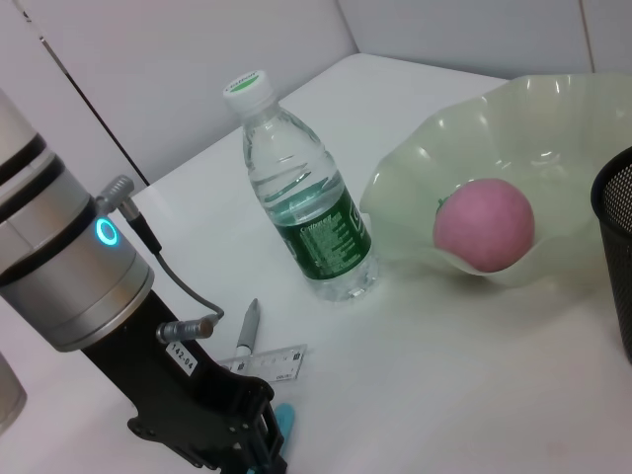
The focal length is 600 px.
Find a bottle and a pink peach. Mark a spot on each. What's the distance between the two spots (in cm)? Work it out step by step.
Bottle: pixel (304, 200), depth ~ 40.4 cm
Pink peach: pixel (484, 223), depth ~ 37.9 cm
Gap in the image plane ~ 11.5 cm
Depth gap = 40.4 - 37.9 = 2.5 cm
Straight-line distance = sqrt(gap in the image plane**2 + depth gap**2) = sqrt(11.5**2 + 2.5**2) = 11.8 cm
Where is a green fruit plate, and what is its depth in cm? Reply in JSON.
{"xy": [553, 110], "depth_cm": 46.4}
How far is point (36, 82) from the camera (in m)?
0.738
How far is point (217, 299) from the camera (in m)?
0.532
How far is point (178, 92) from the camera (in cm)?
81.3
